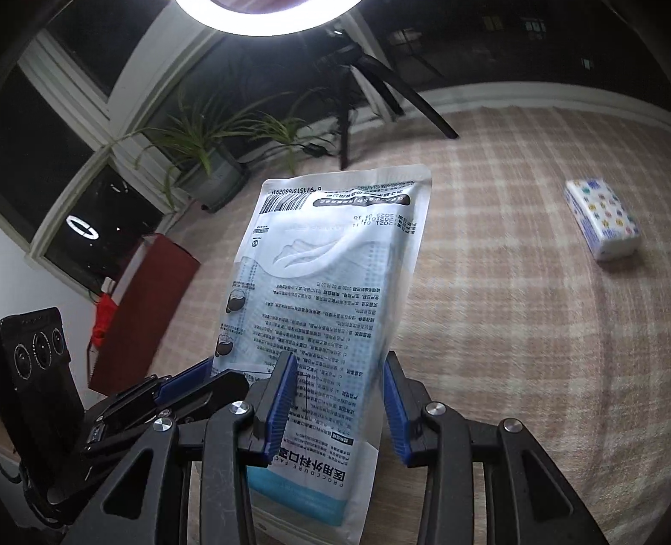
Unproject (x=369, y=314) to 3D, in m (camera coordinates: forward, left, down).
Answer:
(0.113, -0.015, 0.018)

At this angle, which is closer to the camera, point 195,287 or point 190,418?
point 190,418

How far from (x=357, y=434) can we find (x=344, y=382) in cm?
2.4

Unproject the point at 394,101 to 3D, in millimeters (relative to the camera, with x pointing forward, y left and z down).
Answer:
(353, -94, -277)

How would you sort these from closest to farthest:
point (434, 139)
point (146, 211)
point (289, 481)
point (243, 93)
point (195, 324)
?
point (289, 481), point (434, 139), point (195, 324), point (243, 93), point (146, 211)

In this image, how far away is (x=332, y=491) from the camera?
0.087 metres

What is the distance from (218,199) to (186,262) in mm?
180

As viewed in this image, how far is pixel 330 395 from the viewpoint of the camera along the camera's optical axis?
0.349 ft

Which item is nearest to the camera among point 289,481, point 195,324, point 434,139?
point 289,481

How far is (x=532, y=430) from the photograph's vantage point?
4.21 inches

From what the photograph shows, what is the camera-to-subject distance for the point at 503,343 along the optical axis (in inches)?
5.88

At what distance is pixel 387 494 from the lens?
4.99 inches

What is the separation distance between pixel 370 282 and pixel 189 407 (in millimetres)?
108

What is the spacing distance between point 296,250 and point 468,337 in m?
0.130

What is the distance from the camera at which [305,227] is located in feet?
0.481

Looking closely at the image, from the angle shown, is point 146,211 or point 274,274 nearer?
point 274,274

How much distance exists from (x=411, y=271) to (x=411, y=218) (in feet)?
0.092

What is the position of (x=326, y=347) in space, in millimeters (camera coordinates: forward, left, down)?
(115, 4, 34)

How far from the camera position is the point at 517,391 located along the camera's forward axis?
12.7 centimetres

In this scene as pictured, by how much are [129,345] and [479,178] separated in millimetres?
550

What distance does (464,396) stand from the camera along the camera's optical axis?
144 millimetres

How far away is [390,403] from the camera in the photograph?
0.087m

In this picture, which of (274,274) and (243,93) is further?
(243,93)
